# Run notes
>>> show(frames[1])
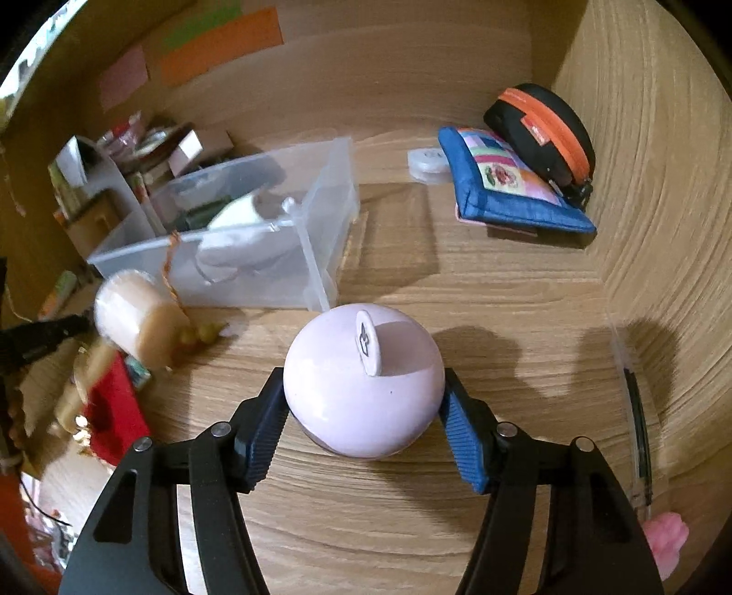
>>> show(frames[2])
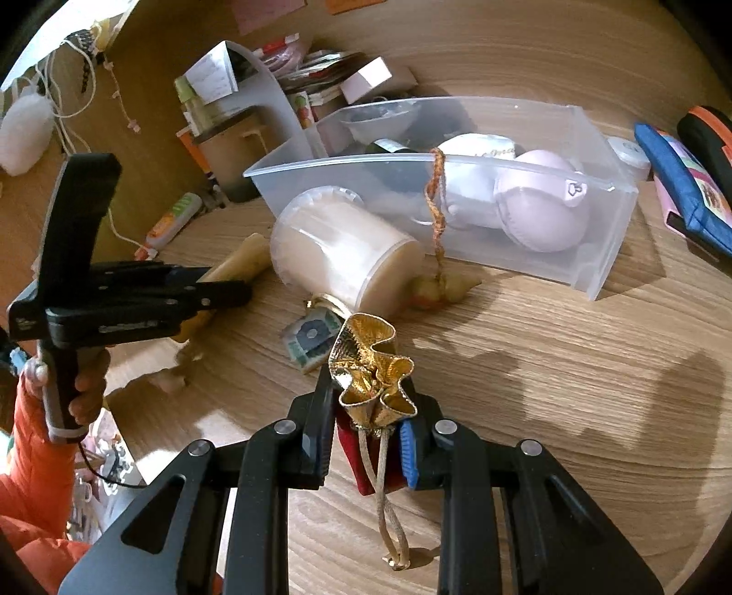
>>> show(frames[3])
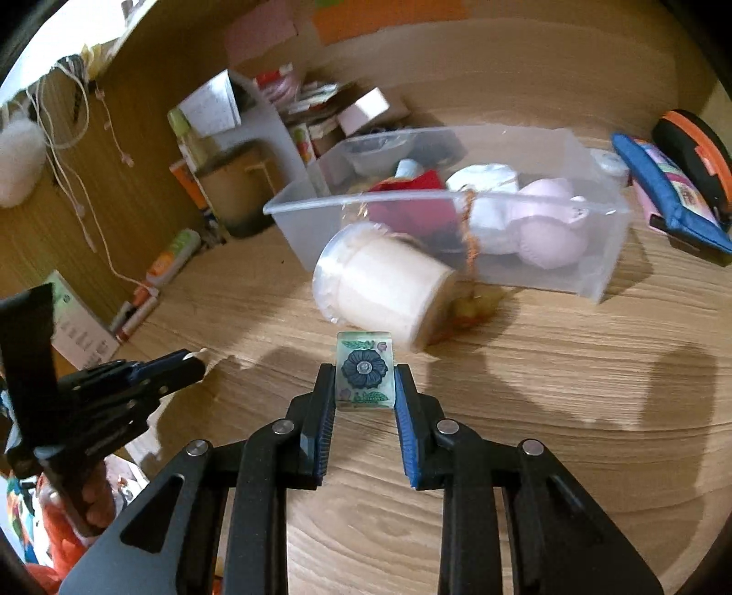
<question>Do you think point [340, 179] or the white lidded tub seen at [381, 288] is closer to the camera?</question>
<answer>white lidded tub seen at [381, 288]</answer>
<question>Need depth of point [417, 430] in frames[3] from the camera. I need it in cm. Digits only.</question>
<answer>7.5</answer>
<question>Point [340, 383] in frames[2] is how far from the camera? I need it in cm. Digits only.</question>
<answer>9.4</answer>
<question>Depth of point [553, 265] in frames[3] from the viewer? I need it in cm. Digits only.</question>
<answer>15.0</answer>
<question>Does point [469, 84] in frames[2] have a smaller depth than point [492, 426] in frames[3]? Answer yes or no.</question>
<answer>No.</answer>
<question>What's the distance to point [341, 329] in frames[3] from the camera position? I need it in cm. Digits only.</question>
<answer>19.9</answer>
